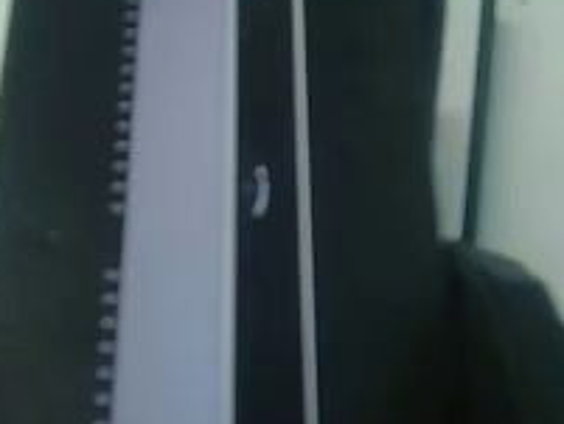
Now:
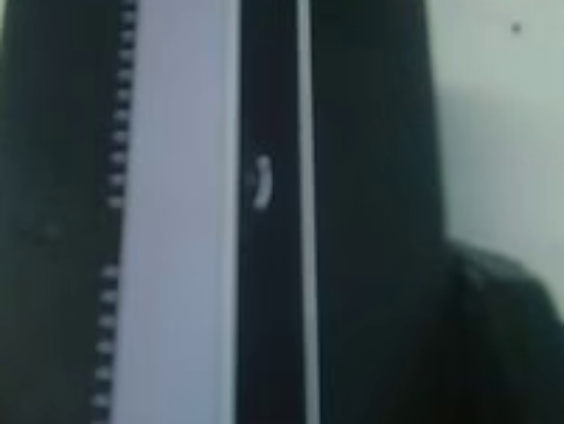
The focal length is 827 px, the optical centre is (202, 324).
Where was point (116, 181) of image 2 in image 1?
moved
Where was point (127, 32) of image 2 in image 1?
moved
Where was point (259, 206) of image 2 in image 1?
moved
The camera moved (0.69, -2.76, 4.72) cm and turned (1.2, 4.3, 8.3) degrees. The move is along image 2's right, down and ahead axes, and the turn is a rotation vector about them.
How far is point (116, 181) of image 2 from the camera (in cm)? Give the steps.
Same point in image 1: it moved, so can't triangulate
Depth by eye ~ 9.7 cm
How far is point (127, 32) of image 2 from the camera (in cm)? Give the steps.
Same point in image 1: it moved, so can't triangulate
Depth by eye ~ 10.4 cm
